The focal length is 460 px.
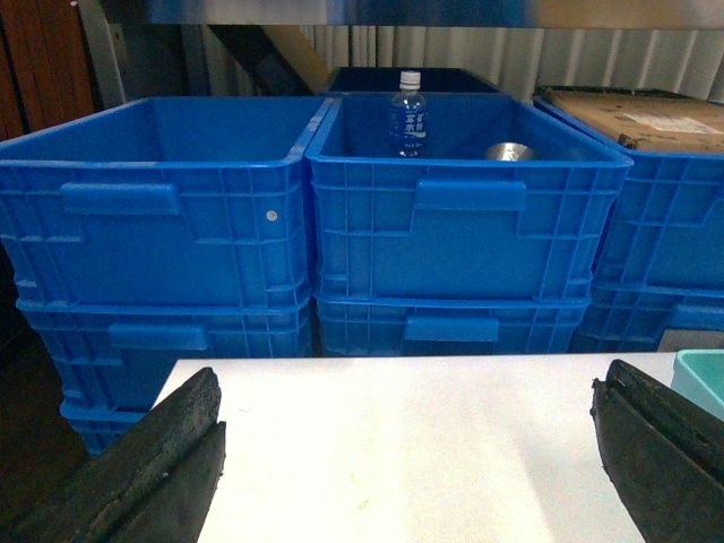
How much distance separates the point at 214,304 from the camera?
48.0 centimetres

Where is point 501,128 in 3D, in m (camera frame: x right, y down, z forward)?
(0.236, -0.276, 0.806)

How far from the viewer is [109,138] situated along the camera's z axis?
627mm

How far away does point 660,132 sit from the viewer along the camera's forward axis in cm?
58.6

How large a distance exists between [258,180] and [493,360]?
309 mm

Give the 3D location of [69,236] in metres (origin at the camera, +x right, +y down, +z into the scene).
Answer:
(-0.290, -0.045, 0.442)

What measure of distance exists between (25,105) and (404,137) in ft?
2.195

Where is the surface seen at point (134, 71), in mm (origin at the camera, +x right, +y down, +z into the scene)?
(-395, -359, 767)

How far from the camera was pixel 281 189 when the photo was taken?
0.416 metres

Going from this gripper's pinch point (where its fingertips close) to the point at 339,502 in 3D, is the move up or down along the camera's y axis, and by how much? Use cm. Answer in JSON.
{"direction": "down", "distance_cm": 14.8}

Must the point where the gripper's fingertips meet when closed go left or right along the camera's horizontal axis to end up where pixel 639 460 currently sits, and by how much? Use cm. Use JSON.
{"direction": "right", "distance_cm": 4.5}

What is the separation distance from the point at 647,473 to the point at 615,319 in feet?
1.760

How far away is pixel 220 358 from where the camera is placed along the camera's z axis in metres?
0.513

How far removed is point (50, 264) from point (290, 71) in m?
0.895

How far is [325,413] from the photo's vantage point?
0.435 metres

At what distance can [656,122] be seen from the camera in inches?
25.23

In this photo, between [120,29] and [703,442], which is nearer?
[703,442]

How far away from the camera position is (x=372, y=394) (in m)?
0.456

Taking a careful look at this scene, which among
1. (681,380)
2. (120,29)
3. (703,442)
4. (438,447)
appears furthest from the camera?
(120,29)

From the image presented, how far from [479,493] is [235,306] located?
294 millimetres

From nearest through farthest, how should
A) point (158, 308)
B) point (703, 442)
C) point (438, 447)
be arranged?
point (703, 442) < point (438, 447) < point (158, 308)

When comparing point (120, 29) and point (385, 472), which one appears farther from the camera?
point (120, 29)

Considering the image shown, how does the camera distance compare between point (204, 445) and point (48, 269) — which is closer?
point (204, 445)

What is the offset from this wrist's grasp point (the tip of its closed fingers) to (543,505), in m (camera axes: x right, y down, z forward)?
(0.127, 0.149, 0.251)

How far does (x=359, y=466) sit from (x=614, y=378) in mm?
321

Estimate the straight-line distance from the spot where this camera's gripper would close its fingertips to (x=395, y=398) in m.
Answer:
0.363

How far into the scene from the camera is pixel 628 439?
9.3cm
